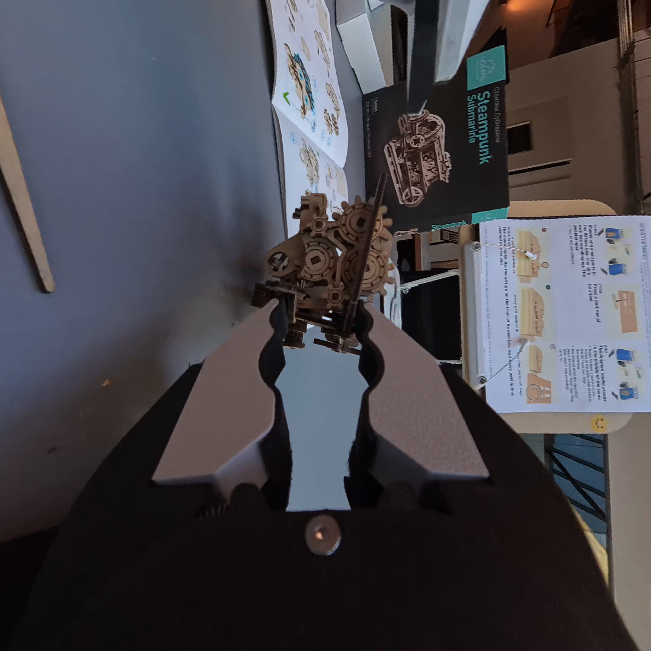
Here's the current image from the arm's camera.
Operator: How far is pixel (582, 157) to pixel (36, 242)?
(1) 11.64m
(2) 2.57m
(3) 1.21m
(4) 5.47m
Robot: 4
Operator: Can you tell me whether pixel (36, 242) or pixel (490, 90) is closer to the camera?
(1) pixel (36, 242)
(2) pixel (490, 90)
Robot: 1
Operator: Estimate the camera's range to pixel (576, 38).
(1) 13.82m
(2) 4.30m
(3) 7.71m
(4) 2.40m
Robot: 2
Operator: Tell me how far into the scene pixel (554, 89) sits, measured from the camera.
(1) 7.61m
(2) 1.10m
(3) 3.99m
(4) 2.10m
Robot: 3
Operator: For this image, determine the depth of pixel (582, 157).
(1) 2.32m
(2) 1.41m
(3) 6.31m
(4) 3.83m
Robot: 4
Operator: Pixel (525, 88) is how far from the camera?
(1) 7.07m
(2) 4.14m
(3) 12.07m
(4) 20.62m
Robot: 2
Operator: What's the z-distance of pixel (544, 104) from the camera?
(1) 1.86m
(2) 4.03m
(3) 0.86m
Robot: 2
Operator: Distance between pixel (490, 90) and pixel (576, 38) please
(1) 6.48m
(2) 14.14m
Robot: 1
